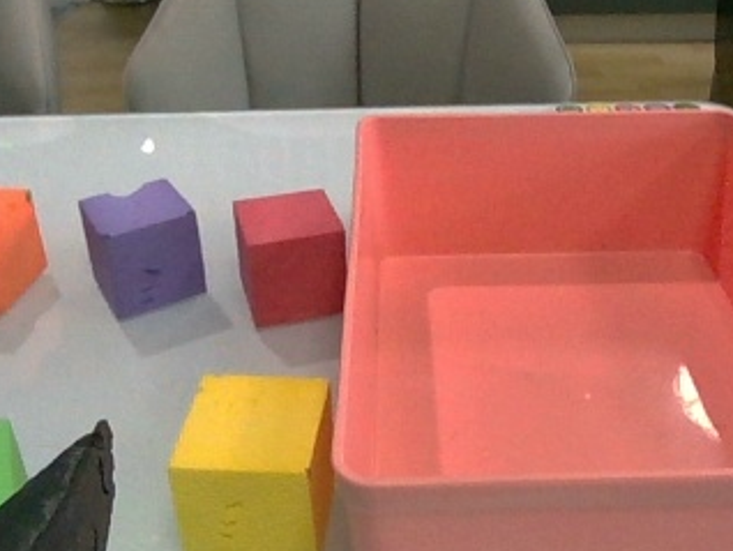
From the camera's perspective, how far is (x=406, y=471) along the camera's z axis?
1.534 ft

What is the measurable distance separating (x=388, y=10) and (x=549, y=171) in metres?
0.495

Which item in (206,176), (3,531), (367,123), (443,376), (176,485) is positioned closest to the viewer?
(3,531)

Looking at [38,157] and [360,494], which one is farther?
[38,157]

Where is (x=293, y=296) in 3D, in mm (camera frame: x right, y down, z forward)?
(-44, 12, 567)

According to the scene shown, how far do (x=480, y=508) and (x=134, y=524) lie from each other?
0.642ft

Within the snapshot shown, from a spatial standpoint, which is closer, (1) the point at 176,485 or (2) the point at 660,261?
(1) the point at 176,485

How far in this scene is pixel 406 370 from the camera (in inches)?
21.15

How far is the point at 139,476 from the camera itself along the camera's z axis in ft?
1.543

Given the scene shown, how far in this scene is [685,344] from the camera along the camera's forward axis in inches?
21.49

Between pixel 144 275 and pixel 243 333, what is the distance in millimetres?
72

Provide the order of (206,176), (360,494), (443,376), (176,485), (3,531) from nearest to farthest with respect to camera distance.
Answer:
(3,531)
(360,494)
(176,485)
(443,376)
(206,176)

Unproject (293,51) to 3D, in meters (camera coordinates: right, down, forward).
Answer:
(-0.083, -0.258, 1.052)

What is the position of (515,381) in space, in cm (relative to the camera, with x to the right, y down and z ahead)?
(8.5, 6.0, 52.3)

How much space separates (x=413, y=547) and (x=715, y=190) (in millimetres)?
379

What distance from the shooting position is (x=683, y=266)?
2.018 feet

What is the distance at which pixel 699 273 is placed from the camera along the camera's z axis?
0.609 meters

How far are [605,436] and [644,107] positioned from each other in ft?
0.763

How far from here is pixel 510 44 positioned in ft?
3.170

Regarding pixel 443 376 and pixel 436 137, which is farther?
pixel 436 137

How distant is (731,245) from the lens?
1.917 ft

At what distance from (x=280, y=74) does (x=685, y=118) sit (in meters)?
0.579

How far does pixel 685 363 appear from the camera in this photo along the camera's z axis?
531 millimetres
